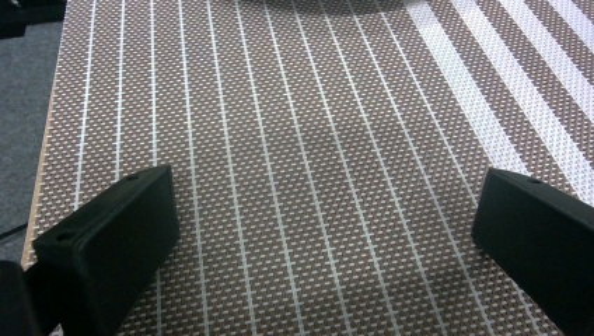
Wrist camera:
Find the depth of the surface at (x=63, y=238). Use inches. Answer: Roughly 2.1 in.
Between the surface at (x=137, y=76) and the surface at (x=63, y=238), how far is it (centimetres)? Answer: Close to 8.6 cm.
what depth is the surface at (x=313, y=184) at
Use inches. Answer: The surface at (x=313, y=184) sits about 4.0 in away.
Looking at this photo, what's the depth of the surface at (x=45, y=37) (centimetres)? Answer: 100.8 cm.
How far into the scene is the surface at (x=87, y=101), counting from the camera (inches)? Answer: Close to 4.6 in.
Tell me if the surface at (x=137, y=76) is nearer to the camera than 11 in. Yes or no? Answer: Yes
